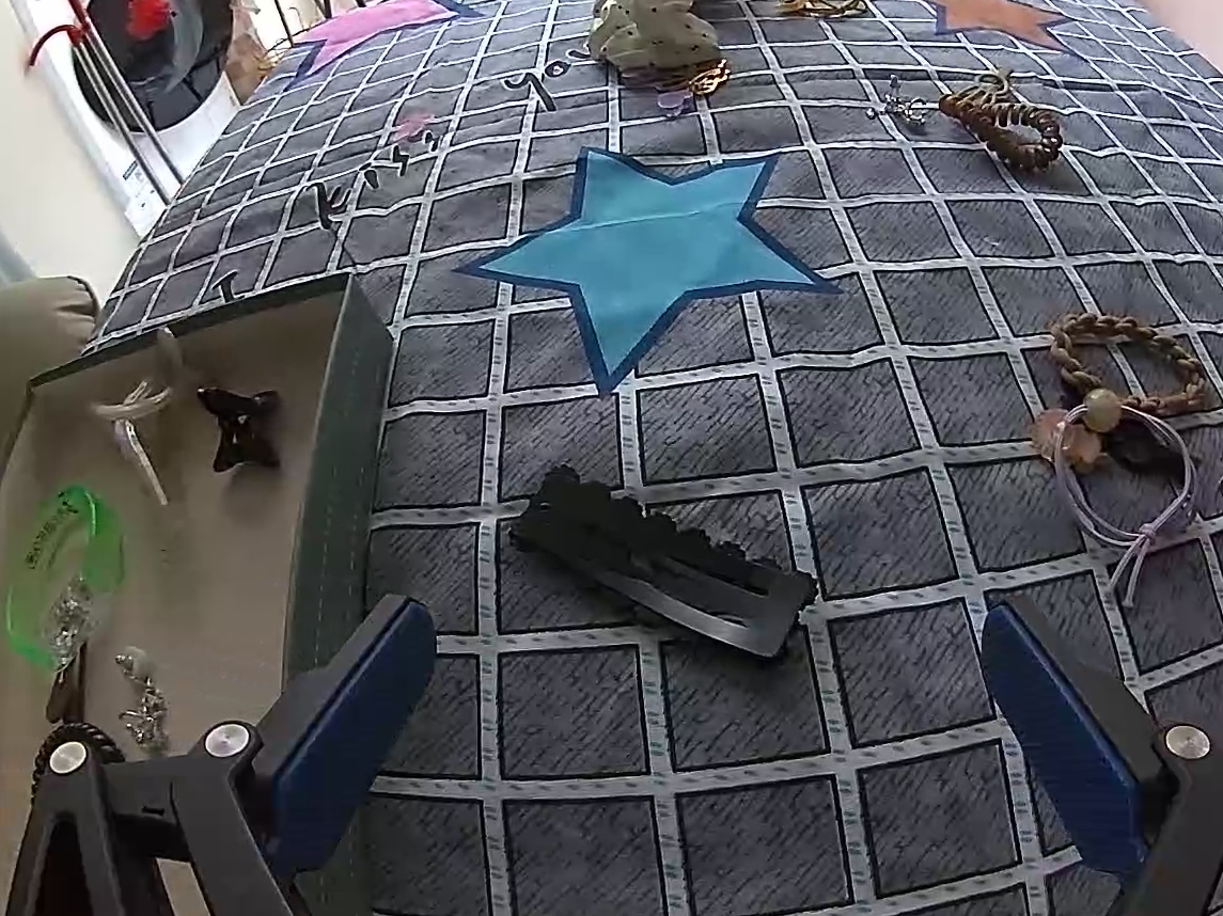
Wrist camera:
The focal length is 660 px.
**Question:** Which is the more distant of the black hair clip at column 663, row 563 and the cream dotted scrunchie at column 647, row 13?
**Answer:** The cream dotted scrunchie is more distant.

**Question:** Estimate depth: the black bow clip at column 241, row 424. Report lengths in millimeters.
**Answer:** I'd say 179 mm.

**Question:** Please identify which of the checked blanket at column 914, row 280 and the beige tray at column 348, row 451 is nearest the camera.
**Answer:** That would be the beige tray.

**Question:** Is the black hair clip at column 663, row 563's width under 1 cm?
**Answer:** No.

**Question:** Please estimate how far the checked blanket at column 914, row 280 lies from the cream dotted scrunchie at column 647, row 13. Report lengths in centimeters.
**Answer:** I get 20.7 cm.

